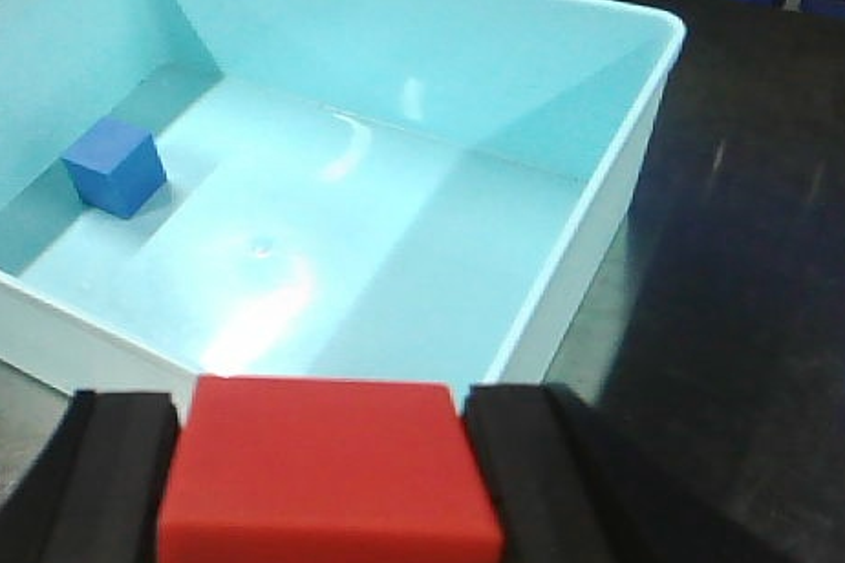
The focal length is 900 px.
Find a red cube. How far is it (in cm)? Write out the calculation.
Location: (330, 538)
Opposite edges: (160, 524), (498, 524)
Apparent size = 498 - 160 = 338 px
True size ~ 3.3 cm
Distance from the camera = focal length * true size / apparent size = 900 * 3.3 / 338 = 8.8 cm
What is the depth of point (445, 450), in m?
0.101
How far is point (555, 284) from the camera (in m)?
0.304
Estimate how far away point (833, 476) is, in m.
0.330
